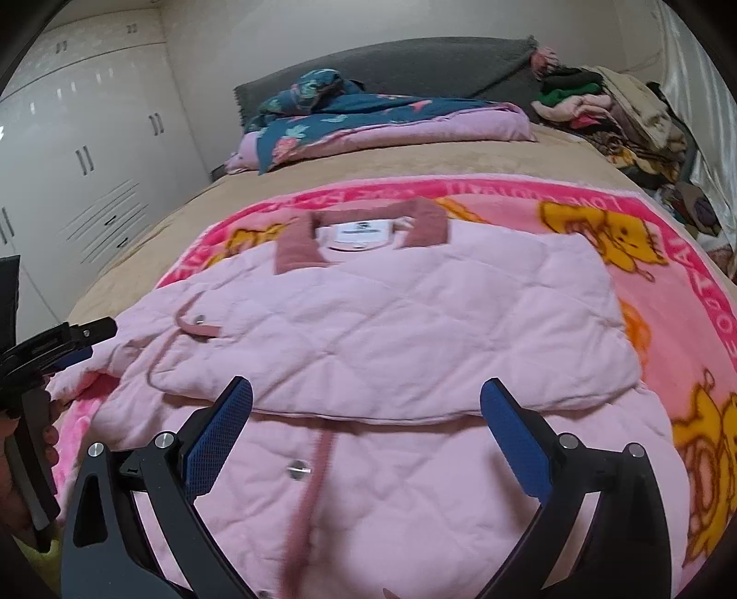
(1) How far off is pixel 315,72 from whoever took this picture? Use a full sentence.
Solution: Measured from the camera, pixel 315,72 is 1152 mm away.
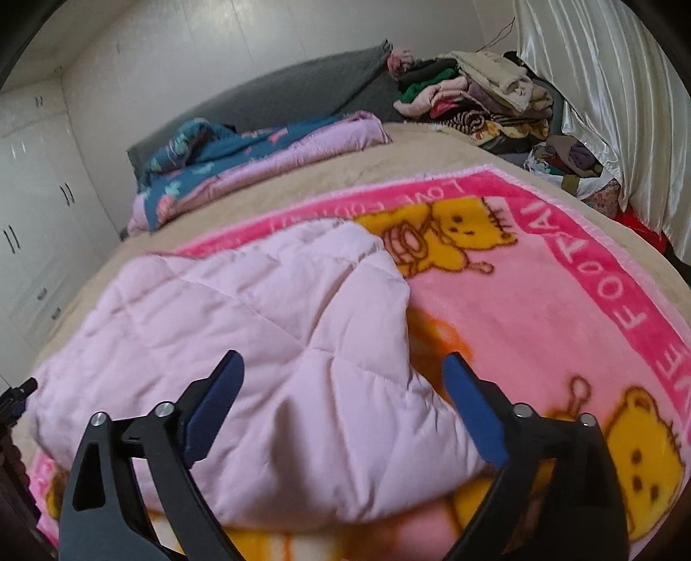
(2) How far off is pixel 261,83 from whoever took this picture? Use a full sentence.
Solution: Measured from the camera, pixel 261,83 is 1410 mm away.
